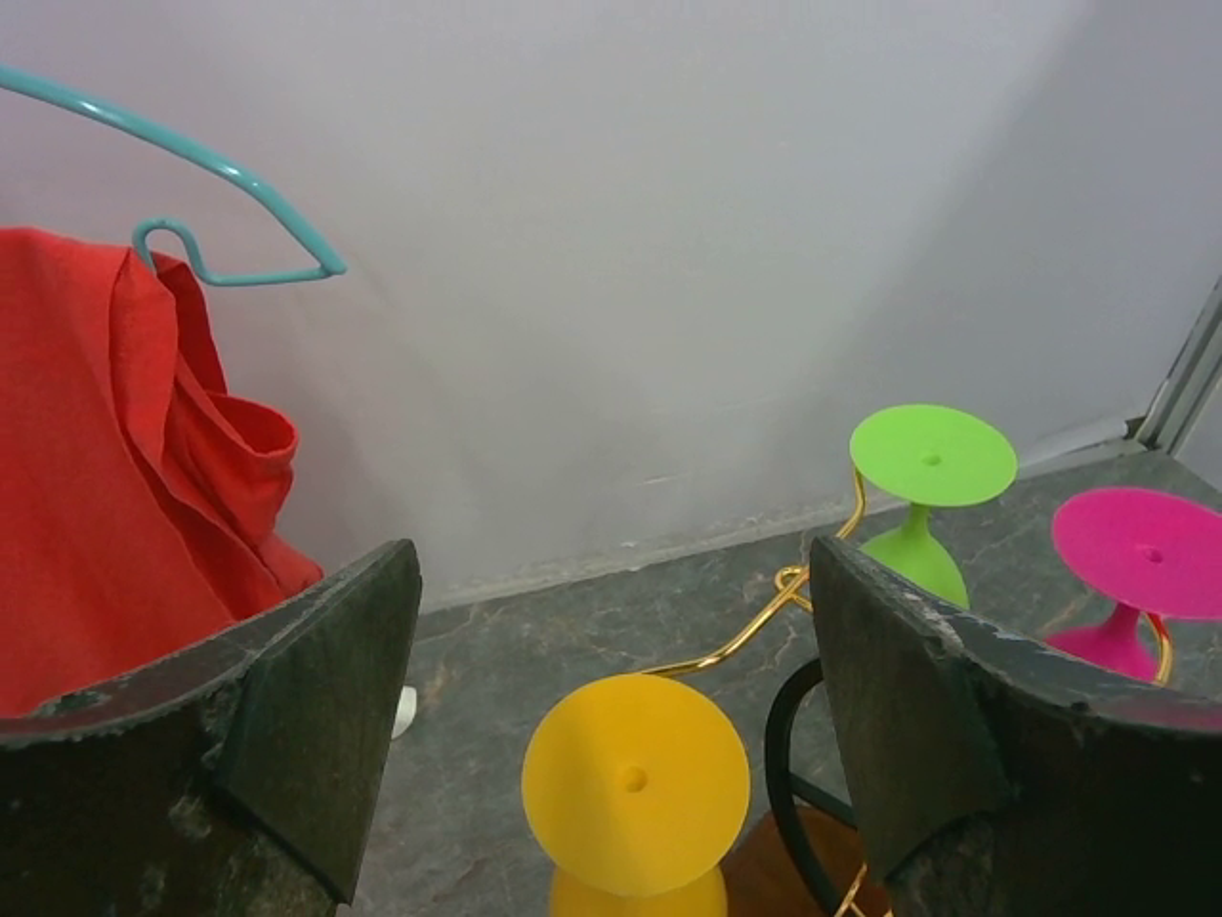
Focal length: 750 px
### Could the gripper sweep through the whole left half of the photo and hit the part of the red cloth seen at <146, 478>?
yes

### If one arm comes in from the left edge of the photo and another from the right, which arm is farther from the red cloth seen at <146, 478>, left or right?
right

